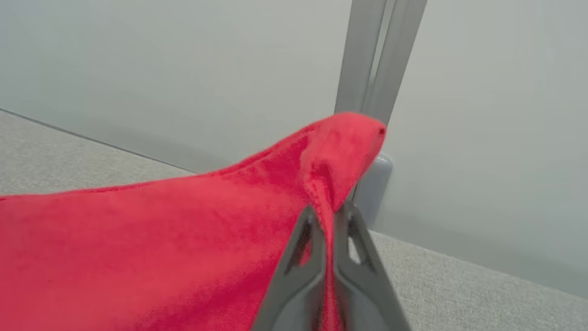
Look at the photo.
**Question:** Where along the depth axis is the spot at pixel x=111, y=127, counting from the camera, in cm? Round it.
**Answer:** Approximately 68 cm.

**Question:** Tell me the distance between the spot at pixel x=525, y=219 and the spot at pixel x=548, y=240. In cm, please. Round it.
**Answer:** Straight line: 4 cm.

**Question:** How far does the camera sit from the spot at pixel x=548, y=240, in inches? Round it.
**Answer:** The spot at pixel x=548, y=240 sits about 19 in away.

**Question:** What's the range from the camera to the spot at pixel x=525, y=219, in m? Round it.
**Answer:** That's 0.48 m.

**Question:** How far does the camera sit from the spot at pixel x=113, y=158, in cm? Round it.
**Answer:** 33 cm, roughly.

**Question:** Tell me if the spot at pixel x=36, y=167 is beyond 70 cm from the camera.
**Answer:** no

